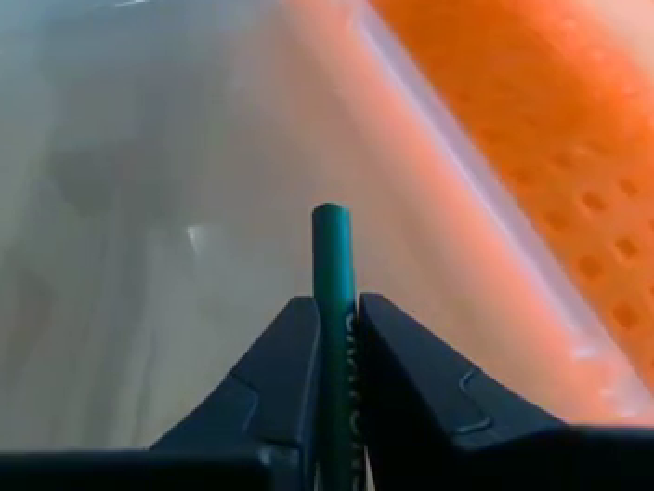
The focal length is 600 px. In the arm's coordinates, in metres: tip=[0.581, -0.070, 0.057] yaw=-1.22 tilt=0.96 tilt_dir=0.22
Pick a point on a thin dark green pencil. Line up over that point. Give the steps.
Thin dark green pencil: at (331, 283)
Going straight down, the gripper lands at: (335, 320)
Offset right in the picture ≈ -0.004 m
Offset up in the picture ≈ 0.001 m
Picture right, in the arm's axes = (cos(yaw), sin(yaw)) = (cos(-1.22), sin(-1.22)) = (0.344, -0.939)
Picture up, in the arm's axes = (-sin(yaw), cos(yaw)) = (0.939, 0.344)
Move = offset right × picture right + offset up × picture up = -0.004 × (0.344, -0.939) + 0.001 × (0.939, 0.344) = (0.000, 0.004) m
Goal = tip + move = (0.581, -0.070) + (0.000, 0.004) = (0.581, -0.066) m
Length of the move = √(0.000² + 0.004²) = 0.004 m
Lined up before moving (within 0.02 m)? 0.004 < 0.02, so yes
